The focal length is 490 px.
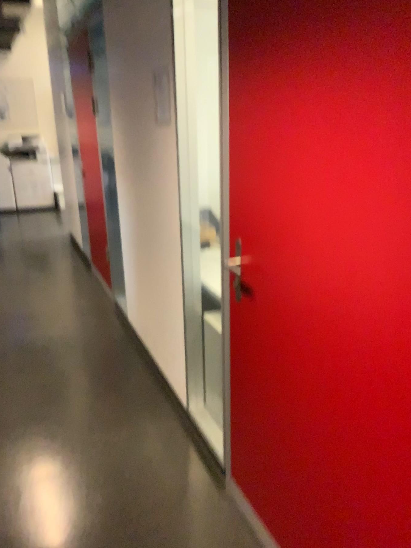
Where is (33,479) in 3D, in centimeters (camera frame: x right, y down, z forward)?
(-75, 89, 213)

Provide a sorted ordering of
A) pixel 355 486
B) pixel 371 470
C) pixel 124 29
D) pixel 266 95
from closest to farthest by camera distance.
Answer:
pixel 371 470 → pixel 355 486 → pixel 266 95 → pixel 124 29

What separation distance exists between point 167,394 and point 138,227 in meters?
0.95

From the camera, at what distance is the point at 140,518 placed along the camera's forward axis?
1.93m

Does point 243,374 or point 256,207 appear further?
point 243,374

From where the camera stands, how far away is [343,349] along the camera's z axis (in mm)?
1219

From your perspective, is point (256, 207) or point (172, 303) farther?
point (172, 303)

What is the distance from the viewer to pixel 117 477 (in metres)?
2.13

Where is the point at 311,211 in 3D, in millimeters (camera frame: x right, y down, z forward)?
(271, -158, 1247)

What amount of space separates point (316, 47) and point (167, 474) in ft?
5.82

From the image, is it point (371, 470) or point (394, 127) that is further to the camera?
point (371, 470)

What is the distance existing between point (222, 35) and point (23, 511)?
2.01 metres

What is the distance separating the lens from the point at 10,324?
360 cm

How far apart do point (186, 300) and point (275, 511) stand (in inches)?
39.0

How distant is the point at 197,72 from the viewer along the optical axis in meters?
2.02

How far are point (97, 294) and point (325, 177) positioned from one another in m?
3.21

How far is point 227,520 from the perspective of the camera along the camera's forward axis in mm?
1909

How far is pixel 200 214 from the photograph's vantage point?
2.25 m

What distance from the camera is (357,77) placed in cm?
102

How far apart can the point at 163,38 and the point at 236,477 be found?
1.88 meters

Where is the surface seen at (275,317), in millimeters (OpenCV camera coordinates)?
(216, 134, 1524)

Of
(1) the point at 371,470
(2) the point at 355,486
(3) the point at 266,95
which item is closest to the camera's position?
(1) the point at 371,470

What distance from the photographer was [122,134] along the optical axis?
273 centimetres
